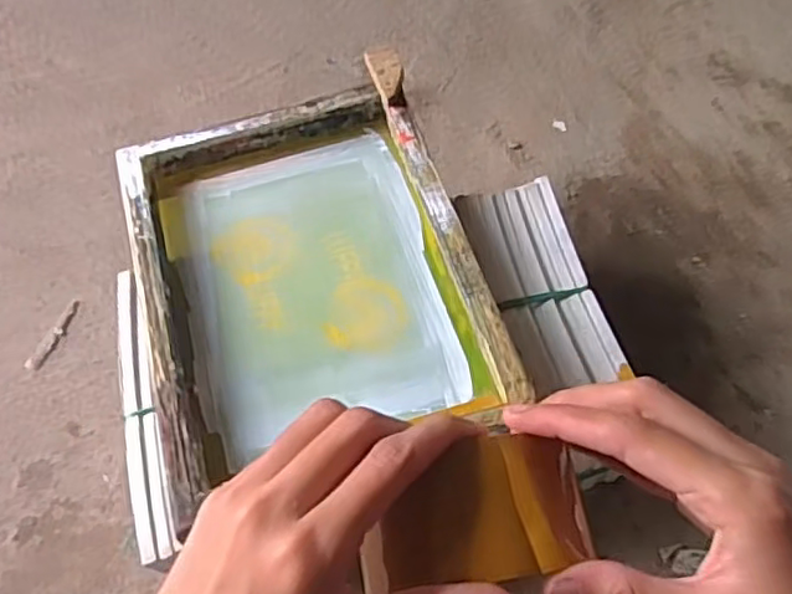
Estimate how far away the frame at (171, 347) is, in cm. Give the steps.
Edge pixels: (130, 500), (515, 346)
Real size ≈ 37.3 cm
Size in pixels = sqrt((515 - 130)^2 + (500 - 346)^2) = 415 px
Focal length ≈ 750 px
Distance from the camera = focal length * real size / size in pixels = 750 * 37.3 / 415 = 67.4 cm
